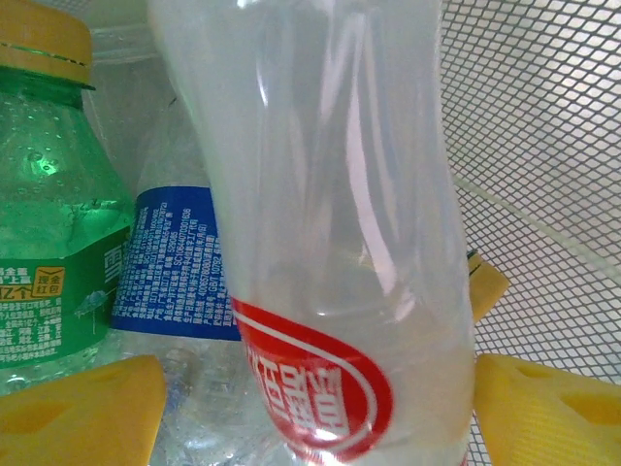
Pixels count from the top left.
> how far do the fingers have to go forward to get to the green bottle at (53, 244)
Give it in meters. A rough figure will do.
0.02
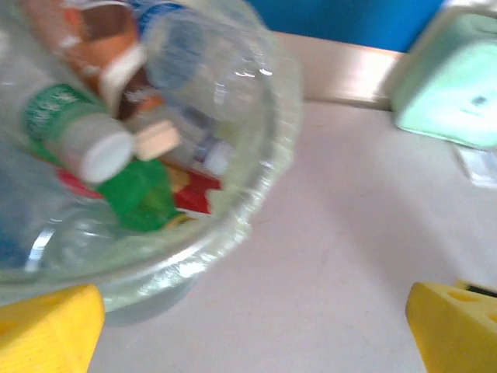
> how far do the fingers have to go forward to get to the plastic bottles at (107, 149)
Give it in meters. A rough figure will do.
0.09
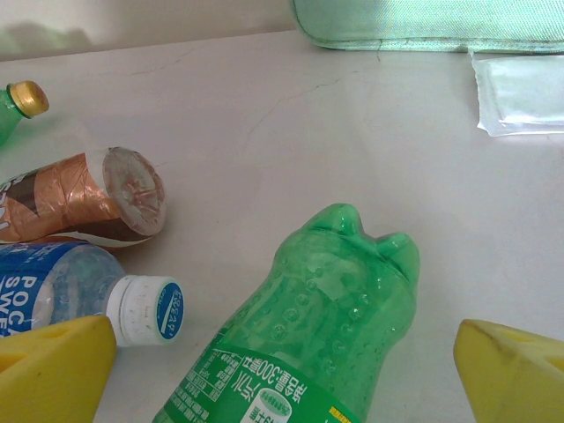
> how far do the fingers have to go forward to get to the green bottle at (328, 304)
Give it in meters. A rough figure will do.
0.02
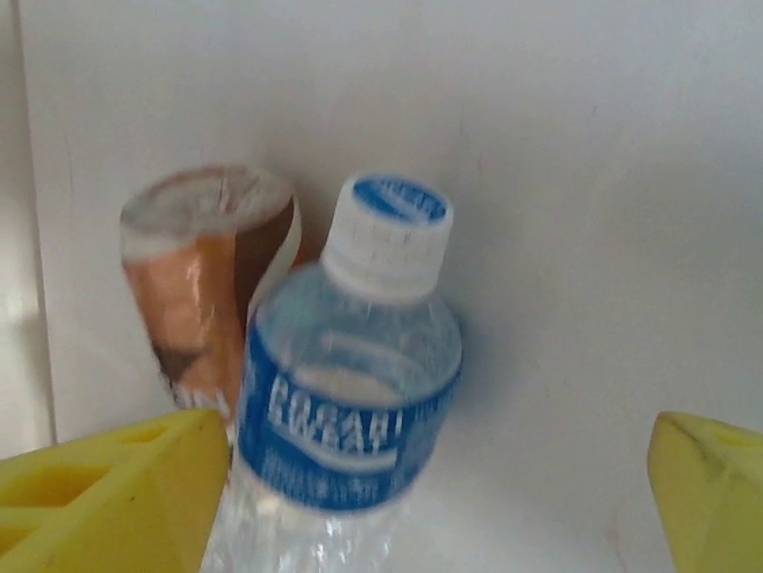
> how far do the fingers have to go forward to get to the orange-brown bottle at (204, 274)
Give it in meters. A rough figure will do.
0.07
